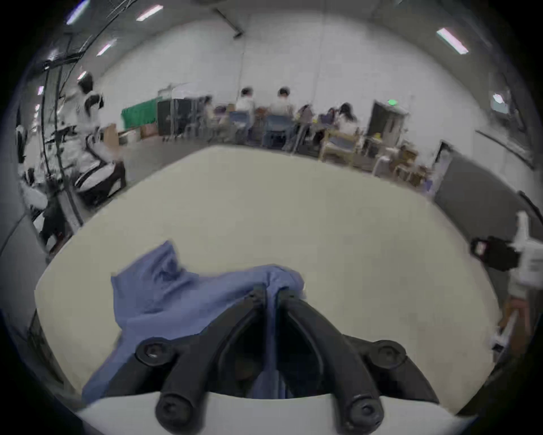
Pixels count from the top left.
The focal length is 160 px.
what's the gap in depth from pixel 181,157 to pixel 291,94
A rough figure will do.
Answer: ~1.6 m
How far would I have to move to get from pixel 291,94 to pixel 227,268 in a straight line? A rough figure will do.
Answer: ~5.9 m
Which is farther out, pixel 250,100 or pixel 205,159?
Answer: pixel 250,100
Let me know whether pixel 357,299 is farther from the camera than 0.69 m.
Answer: no
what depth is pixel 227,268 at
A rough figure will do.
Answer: ~0.3 m
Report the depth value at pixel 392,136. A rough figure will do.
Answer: ~4.7 m
